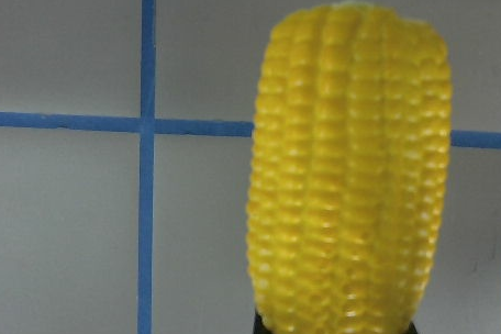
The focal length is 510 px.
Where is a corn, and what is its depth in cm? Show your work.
Position in the image: (349, 153)
Edges: (249, 200), (439, 215)
Size in pixels = √((439 − 249)² + (215 − 200)²) = 191 px
Real size ≈ 4.8 cm
Depth = focal length × real size / size in pixels = 510 × 4.8 / 191 = 12.8 cm
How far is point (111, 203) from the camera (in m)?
0.34
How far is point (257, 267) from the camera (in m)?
0.13
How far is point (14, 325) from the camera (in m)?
0.36
